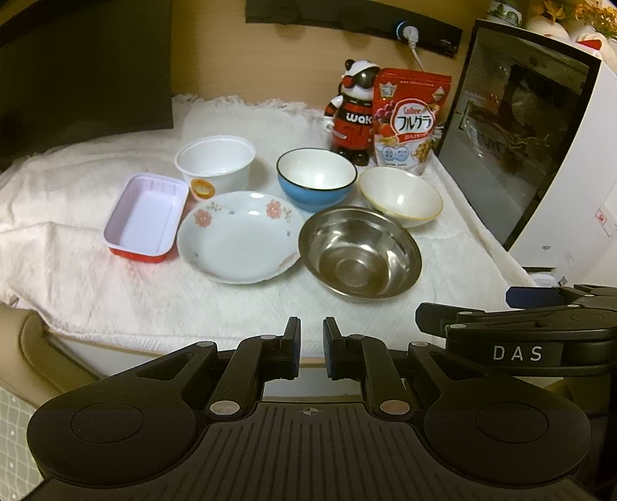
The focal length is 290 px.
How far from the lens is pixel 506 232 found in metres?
0.426

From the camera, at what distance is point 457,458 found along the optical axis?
0.132 ft

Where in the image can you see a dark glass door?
(521, 154)

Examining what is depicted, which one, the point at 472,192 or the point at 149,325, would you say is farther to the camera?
the point at 472,192

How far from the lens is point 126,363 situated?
32.1cm

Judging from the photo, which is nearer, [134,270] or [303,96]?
[134,270]

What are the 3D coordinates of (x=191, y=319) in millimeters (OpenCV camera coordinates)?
(-152, 86, 344)

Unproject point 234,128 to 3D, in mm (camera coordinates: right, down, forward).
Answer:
(-172, -284, 601)

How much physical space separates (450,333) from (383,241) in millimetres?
337

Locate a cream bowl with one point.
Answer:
(401,195)

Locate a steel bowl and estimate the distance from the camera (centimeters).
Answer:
[361, 256], 44.6 centimeters

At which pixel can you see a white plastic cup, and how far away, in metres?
[216,160], 0.532 metres

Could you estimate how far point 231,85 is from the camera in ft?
1.955

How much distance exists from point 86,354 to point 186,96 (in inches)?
23.06

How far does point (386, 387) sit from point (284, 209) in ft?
1.342

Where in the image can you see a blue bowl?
[316,179]

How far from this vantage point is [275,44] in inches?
20.89

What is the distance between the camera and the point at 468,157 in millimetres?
545

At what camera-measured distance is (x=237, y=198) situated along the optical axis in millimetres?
467

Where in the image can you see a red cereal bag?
[409,120]

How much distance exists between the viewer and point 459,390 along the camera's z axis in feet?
0.201

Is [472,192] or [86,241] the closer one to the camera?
[86,241]

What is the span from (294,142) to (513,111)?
1.585ft
